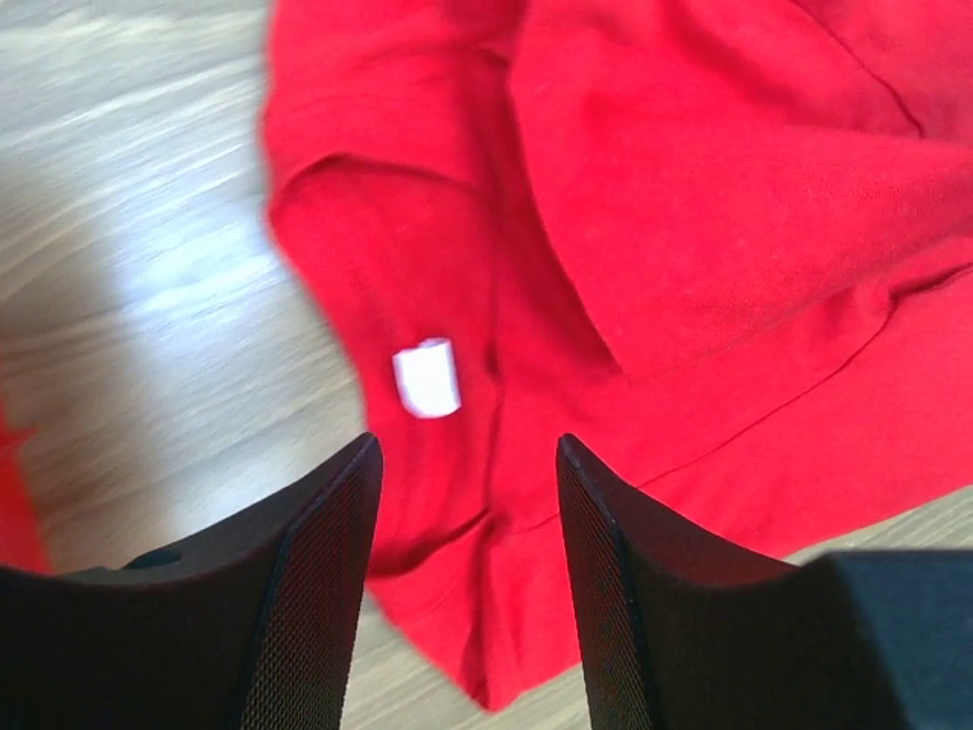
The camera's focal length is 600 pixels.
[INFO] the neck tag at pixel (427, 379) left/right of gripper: left
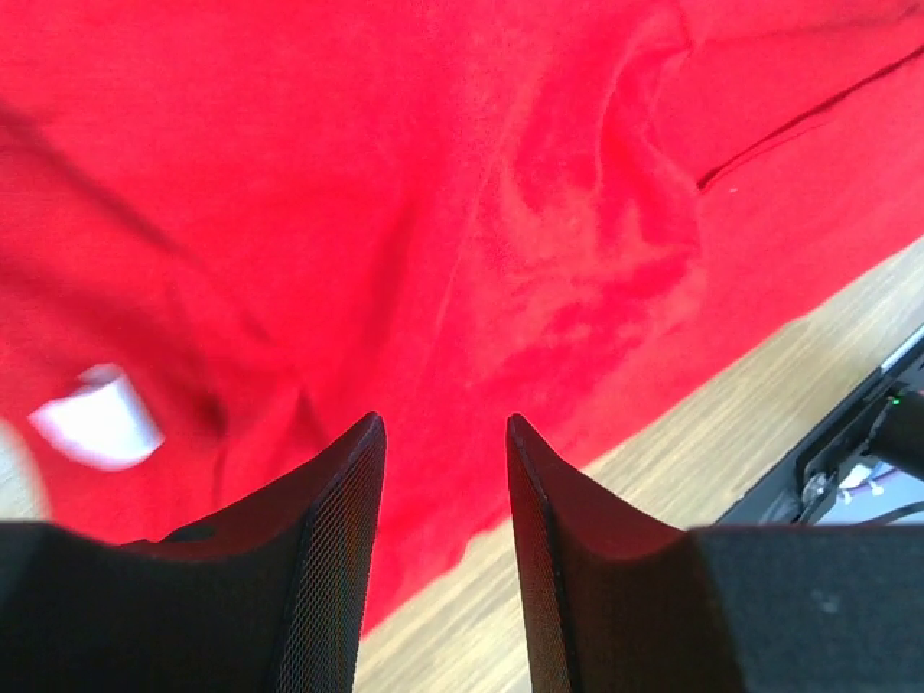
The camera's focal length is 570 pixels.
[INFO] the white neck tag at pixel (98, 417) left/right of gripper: left
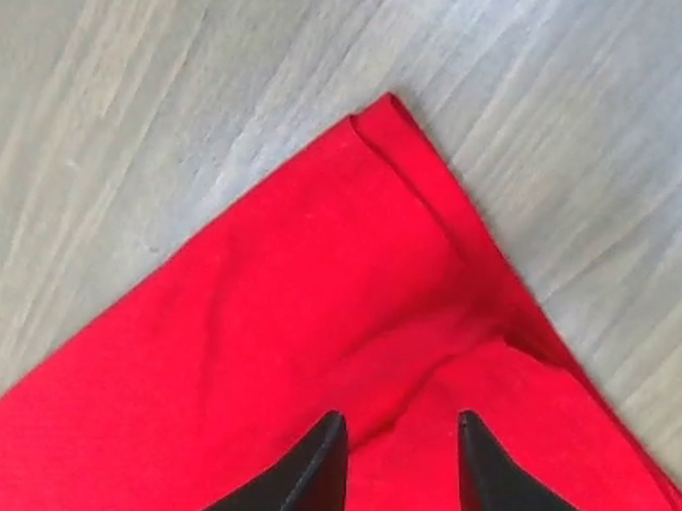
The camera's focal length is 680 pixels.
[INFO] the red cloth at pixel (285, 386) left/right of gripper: left
